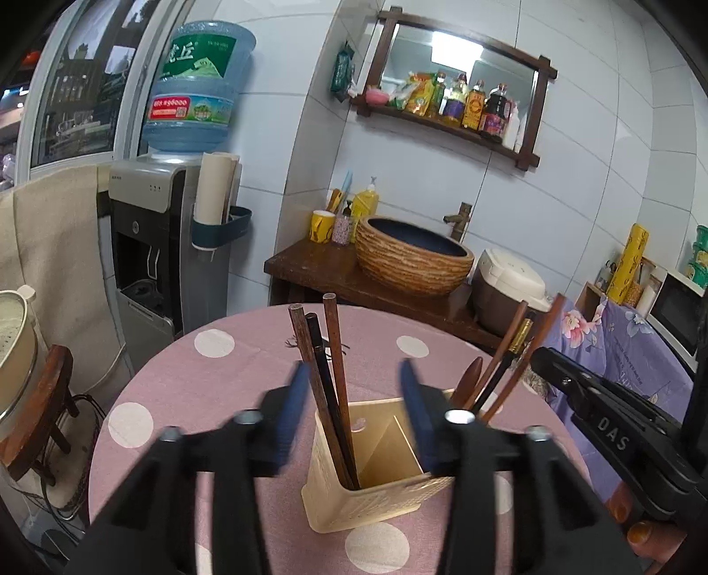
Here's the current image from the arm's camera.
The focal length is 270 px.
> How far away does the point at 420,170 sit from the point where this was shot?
I'd estimate 959 mm.
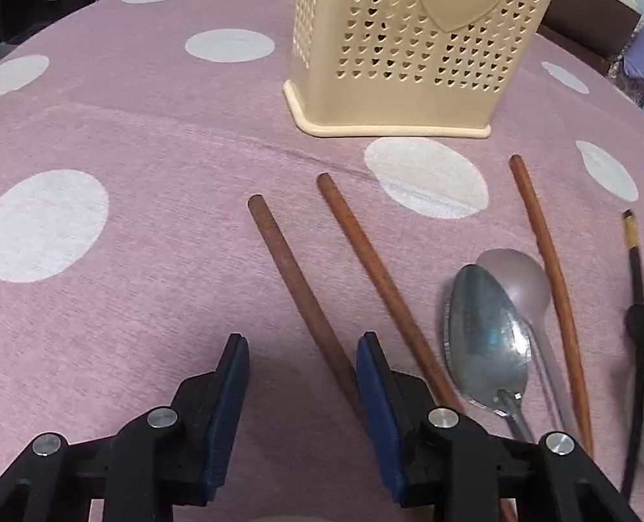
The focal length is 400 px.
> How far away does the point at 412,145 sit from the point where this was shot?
I'd estimate 216 mm.
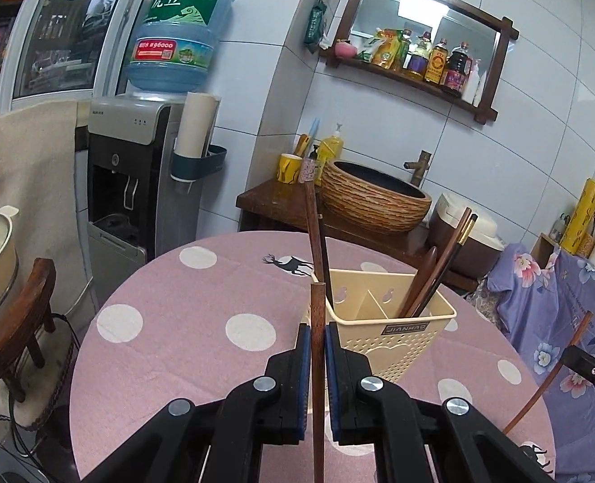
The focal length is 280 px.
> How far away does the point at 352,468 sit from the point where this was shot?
I'd estimate 207 mm.
